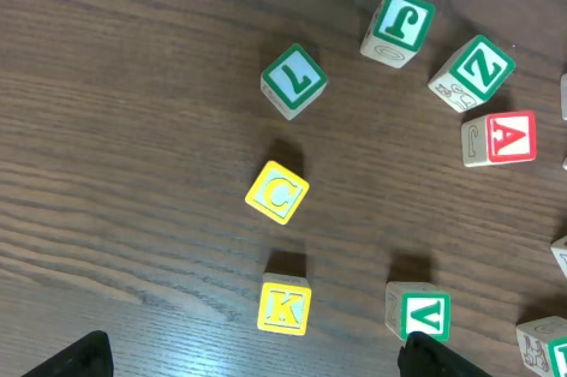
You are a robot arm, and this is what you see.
Moving straight along its axis, the tool tip reaches the level of the block at (x=557, y=342) after 108 mm.
Centering the tool tip on the block at (x=557, y=342) calls for a sideways translation of 188 mm right.
Relative to the end effector, the yellow cube at (x=280, y=187) falls on the right.
